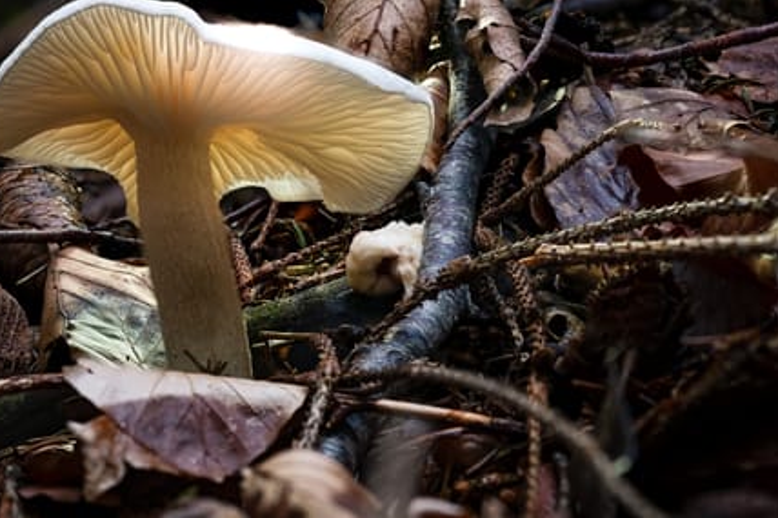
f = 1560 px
Which of the two, the fallen leaf at (189, 413) or the white fungus fragment, is further from the camera?
The white fungus fragment.
Give your best guess for how wide the white fungus fragment is. In m, please.
0.011 m.
How wide is the mushroom stem at (189, 255) where the fingers would close on it, in m?
0.012 m.
